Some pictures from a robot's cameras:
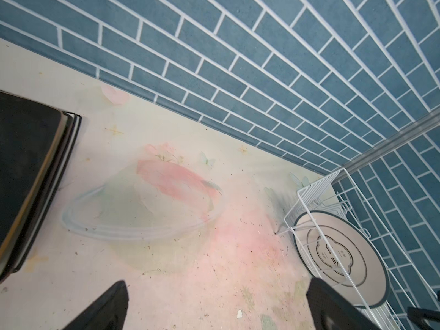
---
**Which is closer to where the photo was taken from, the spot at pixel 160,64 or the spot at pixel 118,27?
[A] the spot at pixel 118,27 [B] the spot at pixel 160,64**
A

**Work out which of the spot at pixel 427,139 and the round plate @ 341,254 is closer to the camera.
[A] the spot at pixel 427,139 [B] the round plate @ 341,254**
B

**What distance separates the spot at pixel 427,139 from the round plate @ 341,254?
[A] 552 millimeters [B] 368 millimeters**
A

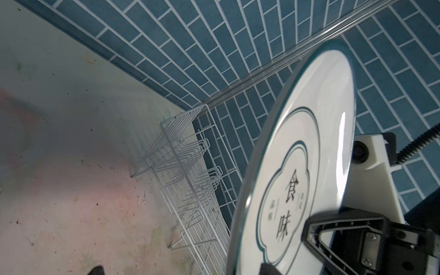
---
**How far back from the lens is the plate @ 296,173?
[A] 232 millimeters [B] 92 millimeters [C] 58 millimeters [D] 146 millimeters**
D

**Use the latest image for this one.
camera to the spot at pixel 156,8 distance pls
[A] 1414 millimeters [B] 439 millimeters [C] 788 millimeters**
B

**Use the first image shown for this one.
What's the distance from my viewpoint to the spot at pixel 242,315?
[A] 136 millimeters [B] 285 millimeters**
B

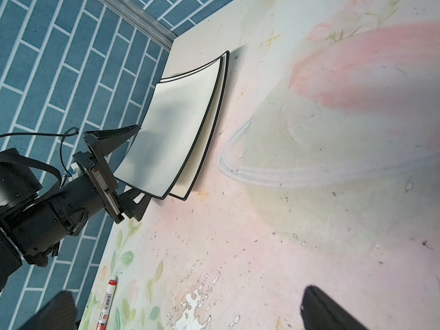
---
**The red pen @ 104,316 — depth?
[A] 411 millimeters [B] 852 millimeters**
A

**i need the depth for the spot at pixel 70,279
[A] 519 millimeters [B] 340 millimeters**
A

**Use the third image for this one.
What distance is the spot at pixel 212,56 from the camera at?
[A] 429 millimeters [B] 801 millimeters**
A

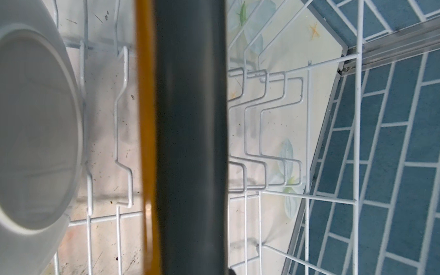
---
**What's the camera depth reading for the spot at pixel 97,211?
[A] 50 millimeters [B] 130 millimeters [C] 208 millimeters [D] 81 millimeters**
C

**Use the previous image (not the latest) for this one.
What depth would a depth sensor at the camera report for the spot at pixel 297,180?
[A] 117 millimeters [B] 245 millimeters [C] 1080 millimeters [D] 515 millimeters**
B

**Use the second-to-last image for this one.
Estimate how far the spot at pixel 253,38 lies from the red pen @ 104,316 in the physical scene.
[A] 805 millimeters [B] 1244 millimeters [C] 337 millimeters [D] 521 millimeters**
D

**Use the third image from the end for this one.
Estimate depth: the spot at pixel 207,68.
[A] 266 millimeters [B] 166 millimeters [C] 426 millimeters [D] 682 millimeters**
D

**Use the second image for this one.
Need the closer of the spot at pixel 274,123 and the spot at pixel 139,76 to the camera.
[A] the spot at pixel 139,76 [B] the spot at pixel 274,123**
B

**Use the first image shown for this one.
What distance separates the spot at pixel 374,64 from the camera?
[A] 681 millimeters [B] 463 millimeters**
B

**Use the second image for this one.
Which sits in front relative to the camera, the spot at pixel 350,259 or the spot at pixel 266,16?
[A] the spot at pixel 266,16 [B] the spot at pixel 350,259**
B

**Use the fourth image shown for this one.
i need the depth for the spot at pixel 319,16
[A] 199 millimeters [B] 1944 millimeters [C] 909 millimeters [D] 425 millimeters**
D

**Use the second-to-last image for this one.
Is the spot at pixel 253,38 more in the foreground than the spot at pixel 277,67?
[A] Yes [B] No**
B

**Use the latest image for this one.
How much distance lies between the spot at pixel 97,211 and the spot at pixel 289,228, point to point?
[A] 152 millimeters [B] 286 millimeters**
B

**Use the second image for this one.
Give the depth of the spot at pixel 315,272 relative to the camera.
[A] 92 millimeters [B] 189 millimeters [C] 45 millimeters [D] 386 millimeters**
B

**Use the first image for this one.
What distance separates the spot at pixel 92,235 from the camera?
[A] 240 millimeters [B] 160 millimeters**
A

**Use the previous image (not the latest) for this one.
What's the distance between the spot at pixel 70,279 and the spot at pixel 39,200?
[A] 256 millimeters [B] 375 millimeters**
B

